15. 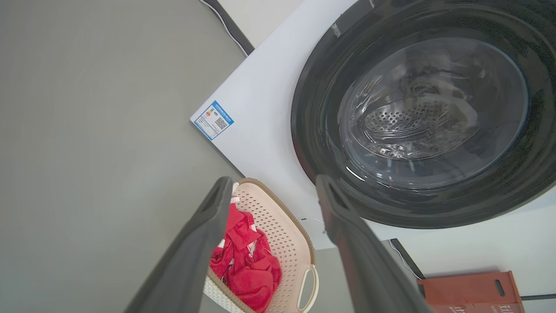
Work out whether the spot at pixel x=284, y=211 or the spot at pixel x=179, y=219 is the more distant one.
The spot at pixel x=284, y=211

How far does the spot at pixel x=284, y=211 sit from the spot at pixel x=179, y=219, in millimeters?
219 millimeters

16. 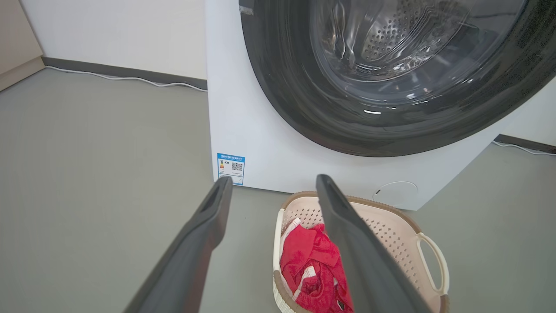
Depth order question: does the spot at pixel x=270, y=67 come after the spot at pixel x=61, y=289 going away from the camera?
No

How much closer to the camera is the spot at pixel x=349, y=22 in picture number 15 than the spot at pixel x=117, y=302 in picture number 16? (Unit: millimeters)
67 millimeters

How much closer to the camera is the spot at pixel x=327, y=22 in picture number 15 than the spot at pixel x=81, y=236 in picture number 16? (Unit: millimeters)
85 millimeters

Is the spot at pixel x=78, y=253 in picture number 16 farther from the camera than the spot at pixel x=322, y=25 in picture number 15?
Yes

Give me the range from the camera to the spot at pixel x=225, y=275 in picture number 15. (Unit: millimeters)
425 millimeters

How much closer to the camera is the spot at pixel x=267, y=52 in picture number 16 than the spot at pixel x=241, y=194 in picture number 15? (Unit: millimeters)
231 millimeters

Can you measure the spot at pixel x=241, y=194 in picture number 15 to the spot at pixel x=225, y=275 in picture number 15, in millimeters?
167 millimeters

